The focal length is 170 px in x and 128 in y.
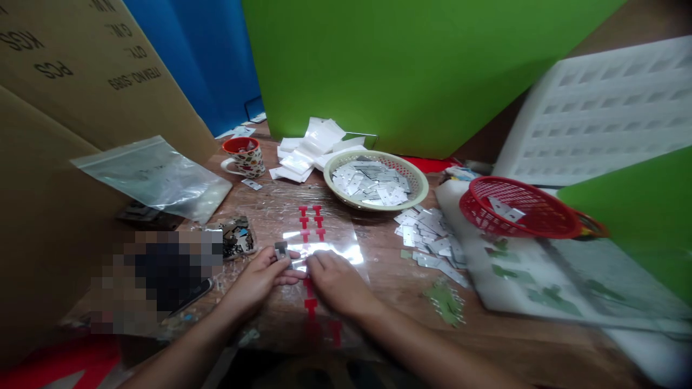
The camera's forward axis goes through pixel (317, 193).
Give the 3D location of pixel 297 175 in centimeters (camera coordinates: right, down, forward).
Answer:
(-5.3, -6.5, 46.3)

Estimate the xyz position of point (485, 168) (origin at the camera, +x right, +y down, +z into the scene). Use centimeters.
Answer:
(52.5, -10.2, 53.2)

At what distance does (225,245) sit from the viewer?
0.31m

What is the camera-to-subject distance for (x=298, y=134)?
0.56 m

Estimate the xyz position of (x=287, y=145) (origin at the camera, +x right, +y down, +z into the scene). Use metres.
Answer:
(-0.091, -0.192, 0.515)

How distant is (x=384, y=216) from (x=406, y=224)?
2.13 inches

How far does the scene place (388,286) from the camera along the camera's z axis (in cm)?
30.9

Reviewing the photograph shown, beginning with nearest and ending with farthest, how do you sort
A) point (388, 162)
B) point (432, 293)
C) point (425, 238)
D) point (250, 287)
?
point (250, 287), point (432, 293), point (425, 238), point (388, 162)

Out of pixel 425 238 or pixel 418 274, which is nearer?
pixel 418 274

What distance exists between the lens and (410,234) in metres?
0.38

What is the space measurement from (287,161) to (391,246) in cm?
37.5

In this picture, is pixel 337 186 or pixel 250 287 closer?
pixel 250 287

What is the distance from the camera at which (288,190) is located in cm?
44.9

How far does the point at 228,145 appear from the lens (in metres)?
0.40

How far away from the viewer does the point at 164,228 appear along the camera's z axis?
33.8 centimetres

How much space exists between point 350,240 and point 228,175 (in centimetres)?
38.7

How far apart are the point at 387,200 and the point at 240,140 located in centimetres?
38.8

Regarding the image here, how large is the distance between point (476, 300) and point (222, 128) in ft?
2.90

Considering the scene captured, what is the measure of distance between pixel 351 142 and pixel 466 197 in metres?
0.34

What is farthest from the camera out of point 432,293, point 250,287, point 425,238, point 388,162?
point 388,162

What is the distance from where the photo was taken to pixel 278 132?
1.779 ft

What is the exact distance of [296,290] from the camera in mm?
296

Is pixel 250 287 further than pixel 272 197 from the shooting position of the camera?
No
